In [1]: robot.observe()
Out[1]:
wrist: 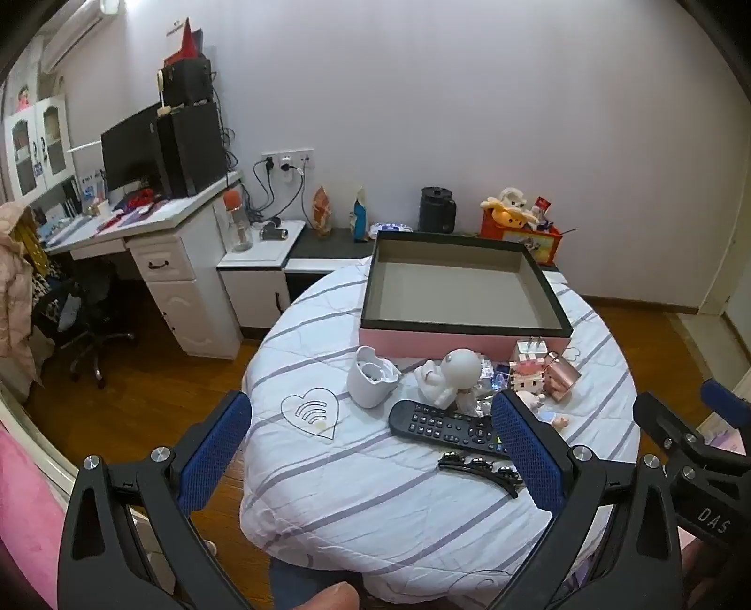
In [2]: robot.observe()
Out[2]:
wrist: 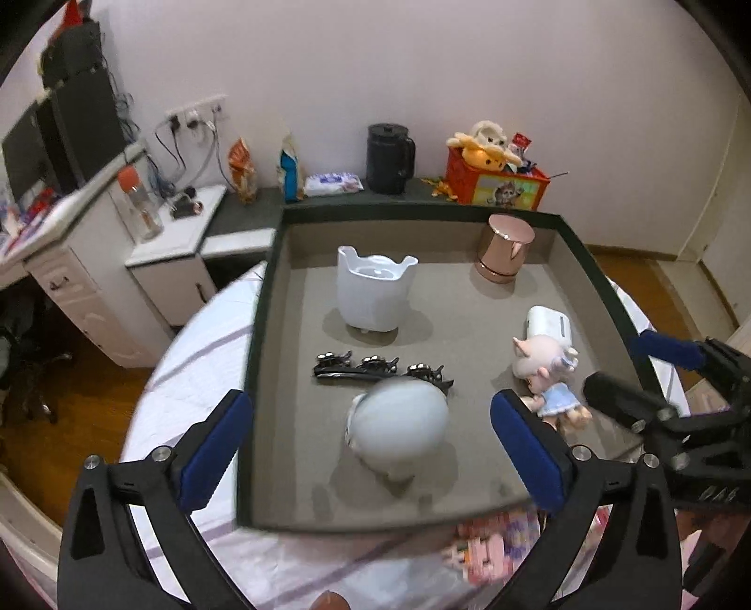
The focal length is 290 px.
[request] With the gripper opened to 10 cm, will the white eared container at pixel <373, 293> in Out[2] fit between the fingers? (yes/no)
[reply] yes
